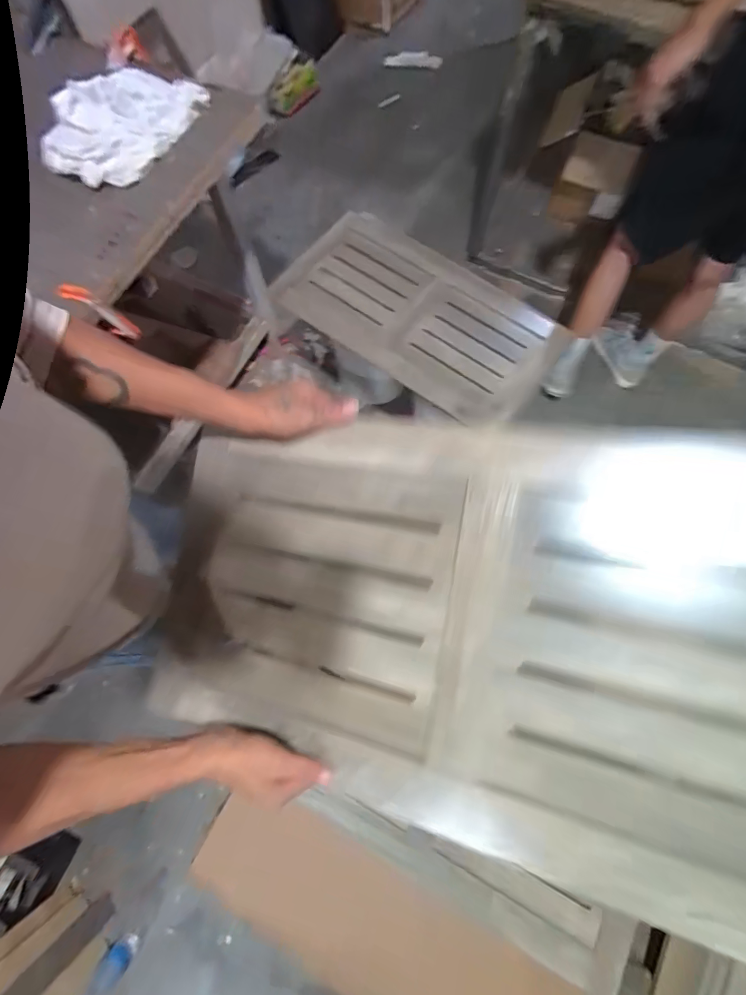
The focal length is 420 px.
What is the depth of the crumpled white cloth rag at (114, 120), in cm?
83.4
